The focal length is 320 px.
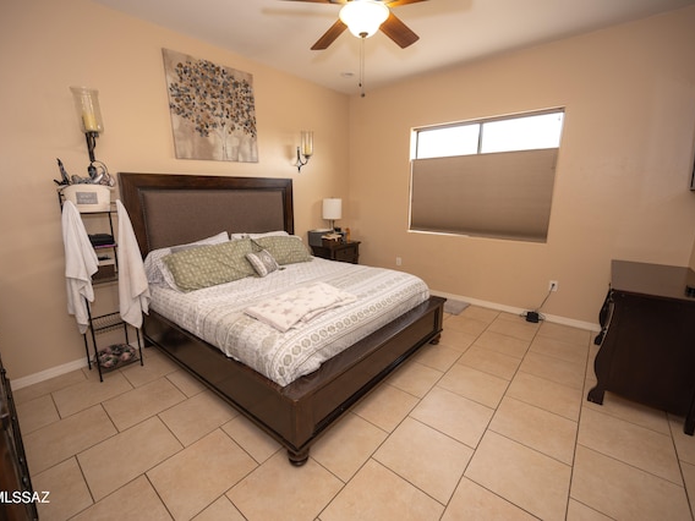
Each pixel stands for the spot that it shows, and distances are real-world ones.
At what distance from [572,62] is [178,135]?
145 inches

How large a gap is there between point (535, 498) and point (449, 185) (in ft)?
10.4

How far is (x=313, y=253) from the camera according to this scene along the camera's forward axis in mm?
4351

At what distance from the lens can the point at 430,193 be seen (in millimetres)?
4114

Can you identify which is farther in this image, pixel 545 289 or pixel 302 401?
pixel 545 289

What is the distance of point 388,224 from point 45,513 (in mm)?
4039

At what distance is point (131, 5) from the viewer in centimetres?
231

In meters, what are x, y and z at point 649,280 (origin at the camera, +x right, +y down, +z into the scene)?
(2.08, 0.14, 2.28)

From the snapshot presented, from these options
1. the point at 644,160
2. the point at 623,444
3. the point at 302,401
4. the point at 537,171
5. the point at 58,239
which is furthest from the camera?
the point at 537,171

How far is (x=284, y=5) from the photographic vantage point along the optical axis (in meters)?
2.37

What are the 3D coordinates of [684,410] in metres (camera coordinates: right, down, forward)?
(1.99, 0.89, 1.96)

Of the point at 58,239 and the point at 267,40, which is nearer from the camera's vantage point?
the point at 58,239

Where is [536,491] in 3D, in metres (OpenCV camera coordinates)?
(0.91, 1.11, 1.57)

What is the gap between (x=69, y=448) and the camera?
1731 mm

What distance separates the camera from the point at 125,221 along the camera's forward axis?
2.32 meters

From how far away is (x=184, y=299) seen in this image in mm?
2291

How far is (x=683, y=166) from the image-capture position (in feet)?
8.85

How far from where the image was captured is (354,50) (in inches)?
123

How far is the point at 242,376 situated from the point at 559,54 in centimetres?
387

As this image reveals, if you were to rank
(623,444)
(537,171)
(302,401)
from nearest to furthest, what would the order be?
(302,401)
(623,444)
(537,171)

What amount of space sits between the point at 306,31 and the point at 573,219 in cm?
306

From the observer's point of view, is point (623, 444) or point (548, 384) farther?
point (548, 384)

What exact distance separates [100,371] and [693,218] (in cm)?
487
